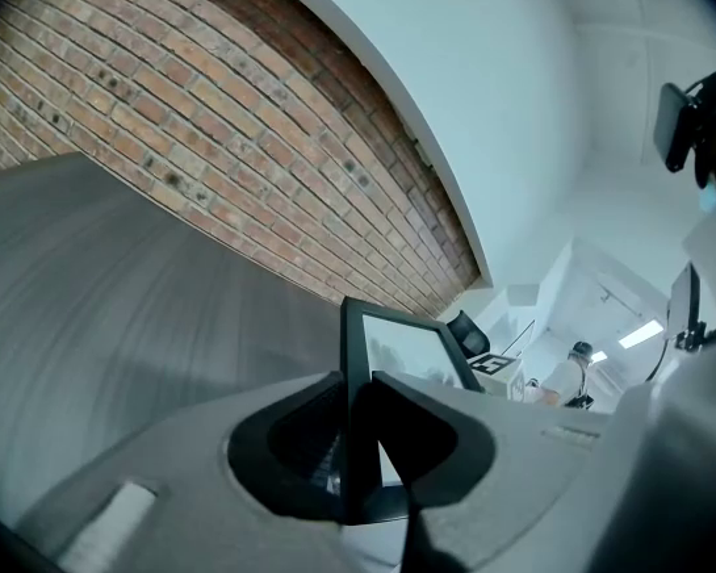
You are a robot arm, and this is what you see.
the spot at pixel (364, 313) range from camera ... 14 centimeters.
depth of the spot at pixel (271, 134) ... 44 centimeters.
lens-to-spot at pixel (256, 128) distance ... 42 centimeters.
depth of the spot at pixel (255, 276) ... 58 centimeters.
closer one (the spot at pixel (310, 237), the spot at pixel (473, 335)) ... The spot at pixel (310, 237).
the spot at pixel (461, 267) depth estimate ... 114 centimeters.
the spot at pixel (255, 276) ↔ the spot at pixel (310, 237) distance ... 23 centimeters.
